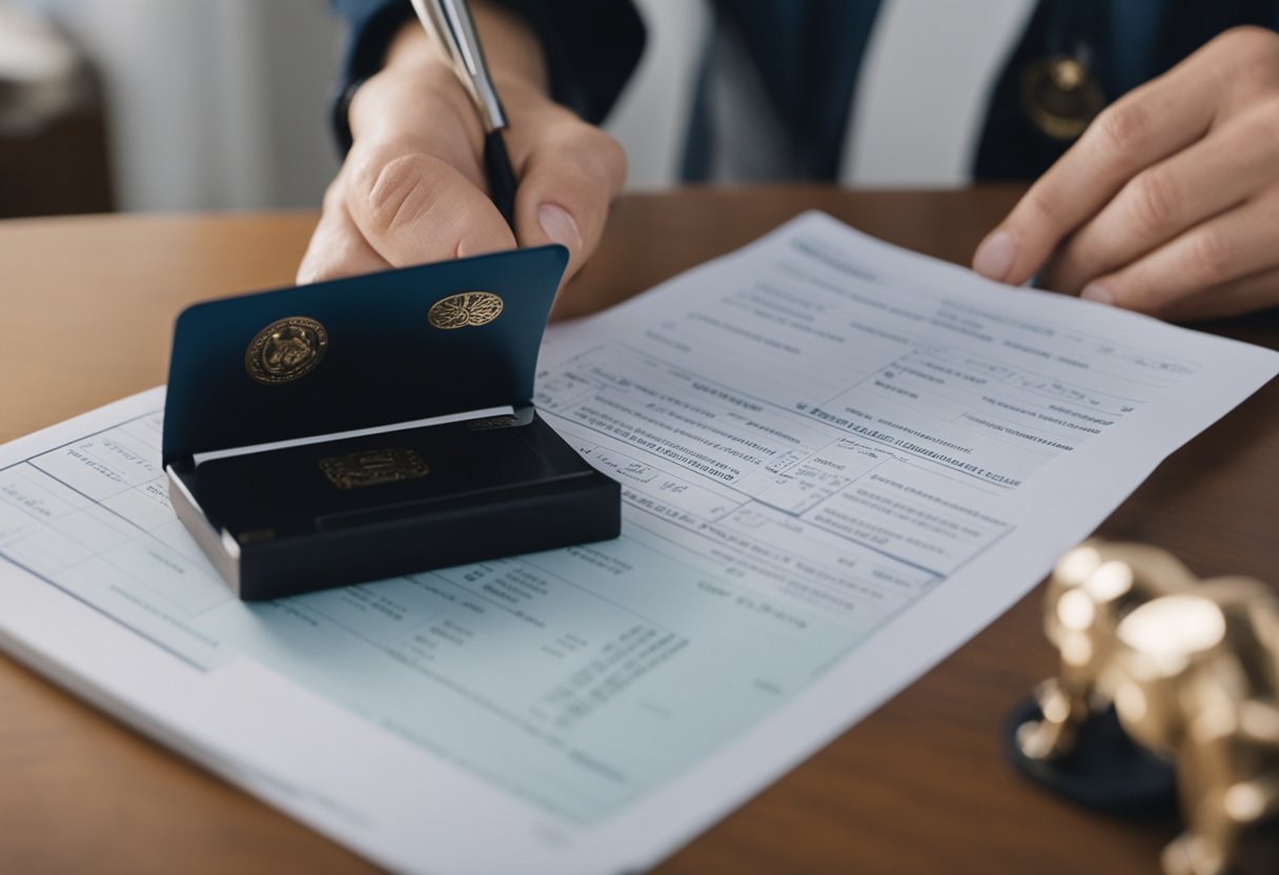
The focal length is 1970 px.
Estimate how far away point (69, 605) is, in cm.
43.8
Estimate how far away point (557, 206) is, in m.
0.57
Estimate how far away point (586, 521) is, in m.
0.46
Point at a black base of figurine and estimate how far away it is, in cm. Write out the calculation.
Position in the image: (1099, 768)
Opposite edges: (1002, 729), (1176, 798)
Size in pixels = sqrt((1176 - 1002)^2 + (798 - 729)^2) = 187 px
Physical size: about 3.7 cm
Depth = focal length * physical size / size in pixels = 1970 * 3.7 / 187 = 39.0 cm
